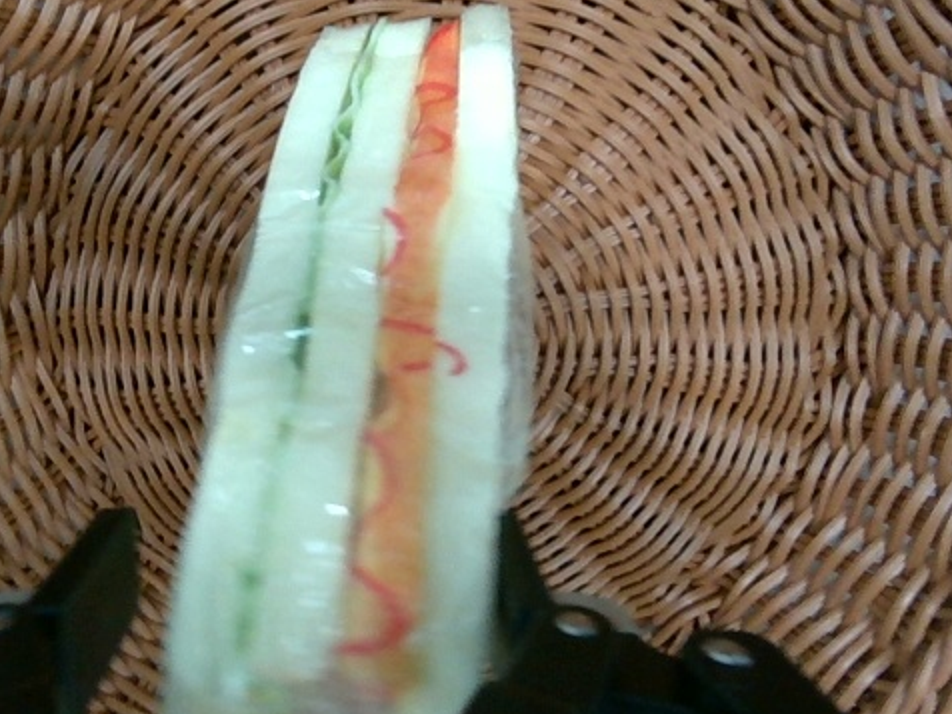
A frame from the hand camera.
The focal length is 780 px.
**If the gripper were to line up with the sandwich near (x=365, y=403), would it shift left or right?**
right

